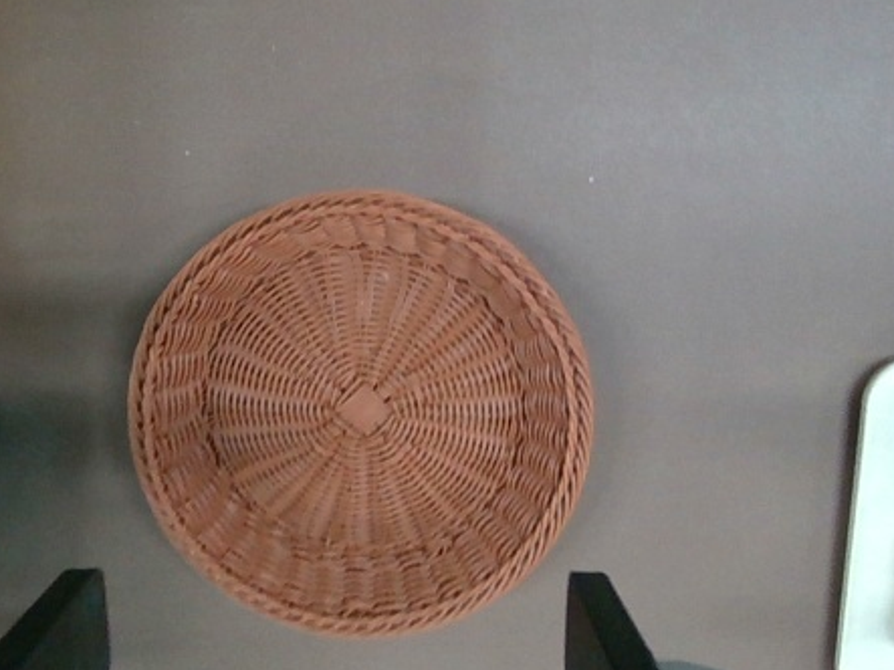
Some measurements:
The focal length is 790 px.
fingertip-to-basket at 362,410 distance: 0.370 m.
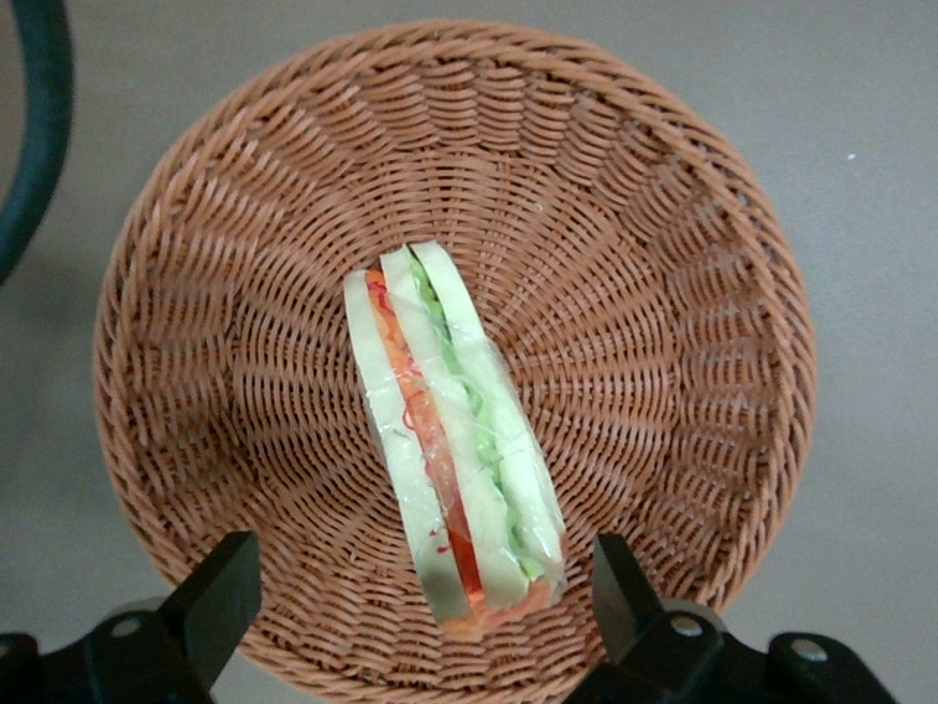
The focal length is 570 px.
fingertip-to-woven basket at 689,292 distance: 0.162 m.
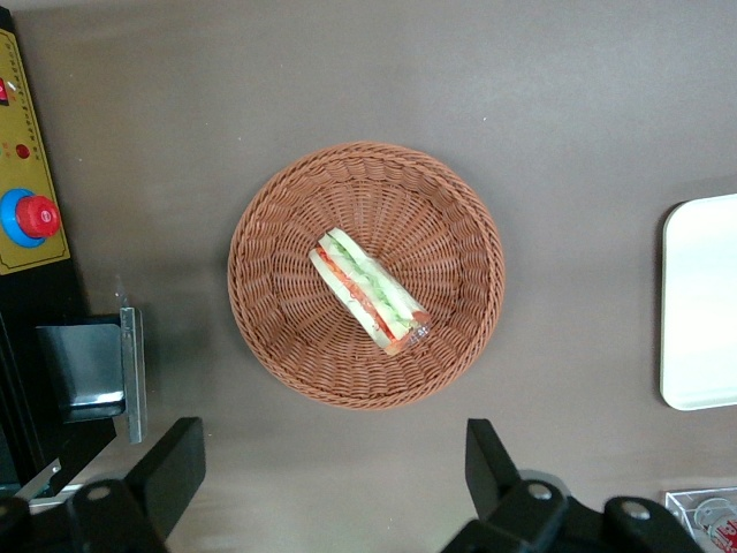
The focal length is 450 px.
fingertip-to-basket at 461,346 distance: 0.356 m.
